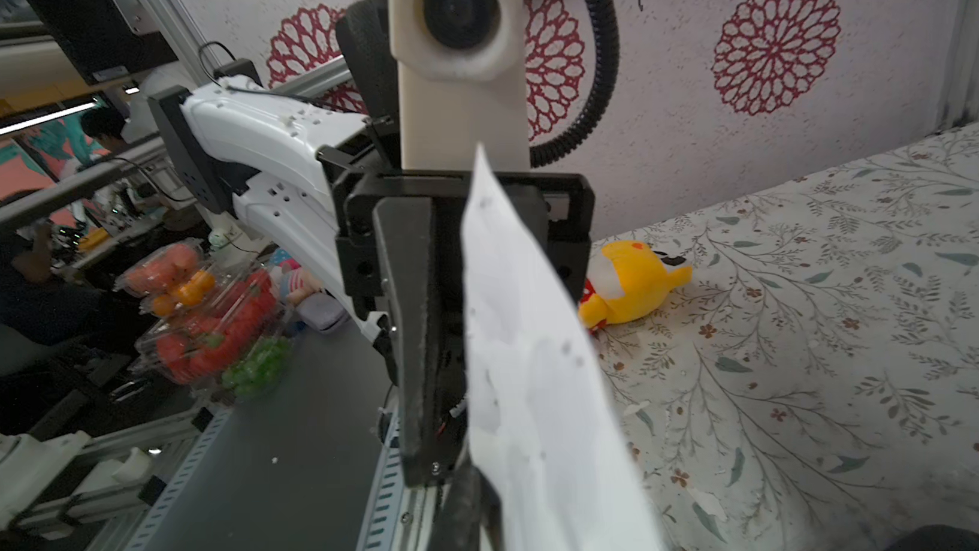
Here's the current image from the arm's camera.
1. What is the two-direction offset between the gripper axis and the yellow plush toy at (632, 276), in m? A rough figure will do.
right by 0.15; down by 0.13
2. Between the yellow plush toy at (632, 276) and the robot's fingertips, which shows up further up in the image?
the yellow plush toy at (632, 276)
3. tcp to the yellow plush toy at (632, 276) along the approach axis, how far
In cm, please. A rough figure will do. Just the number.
34
